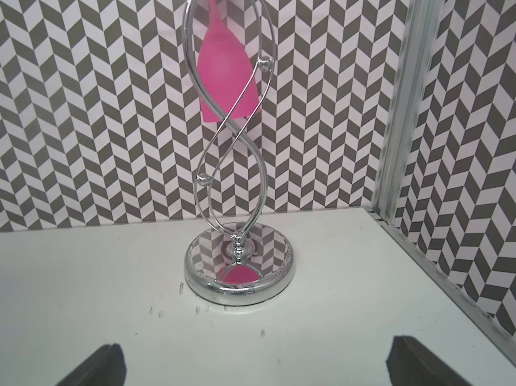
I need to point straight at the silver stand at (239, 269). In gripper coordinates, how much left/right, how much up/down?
Right 3 mm and down 131 mm
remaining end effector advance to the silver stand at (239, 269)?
Approx. 198 mm
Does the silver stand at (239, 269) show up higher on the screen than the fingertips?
Yes
